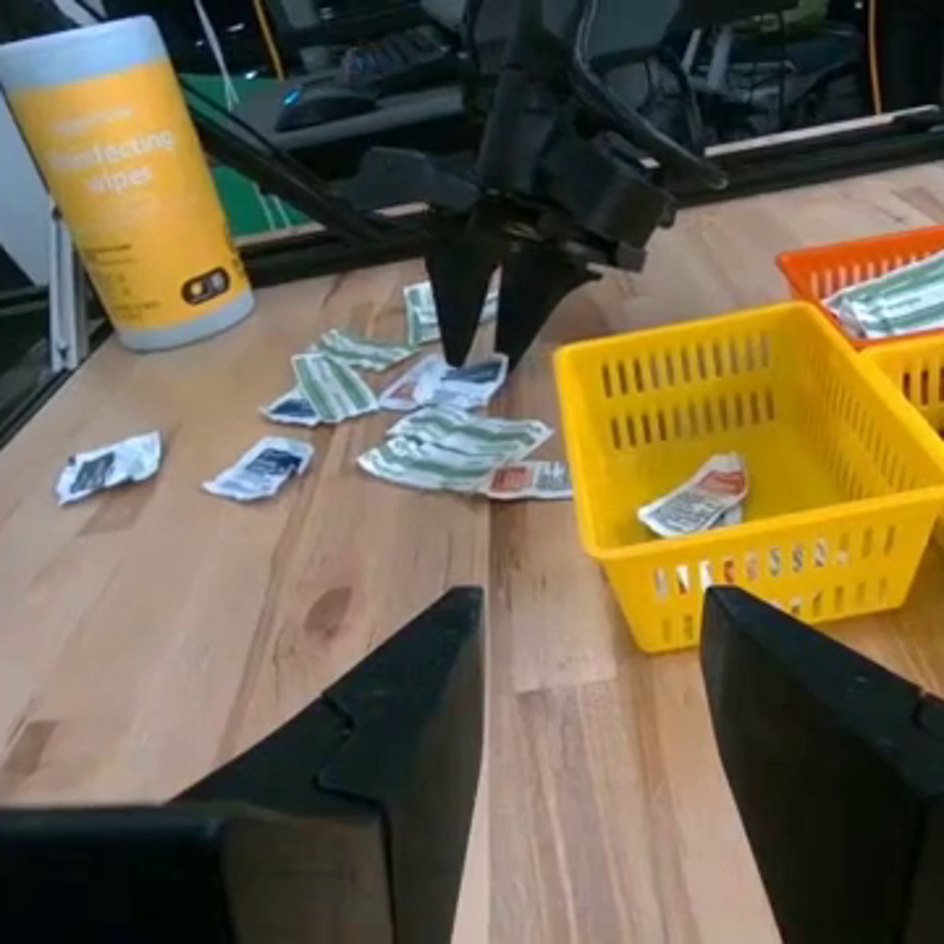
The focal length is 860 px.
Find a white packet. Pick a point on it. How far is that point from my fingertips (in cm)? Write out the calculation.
Where the fingertips would meet: pixel (603, 621), depth ≈ 10.9 cm
White packet: pixel (121, 462), depth ≈ 47.8 cm
Forward = object depth - fingertip depth = 47.8 - 10.9 = 36.9 cm
Right of the fingertips ≈ -23.4 cm
Down from the fingertips ≈ -2.6 cm
Distance = √(forward² + right² + down²) = √(36.9² + (-23.4)² + (-2.6)²) = 43.8 cm
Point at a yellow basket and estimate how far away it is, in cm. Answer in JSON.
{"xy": [746, 381], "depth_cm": 38.1}
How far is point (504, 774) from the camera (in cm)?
26.1
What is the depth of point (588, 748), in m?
0.264
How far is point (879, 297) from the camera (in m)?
0.379
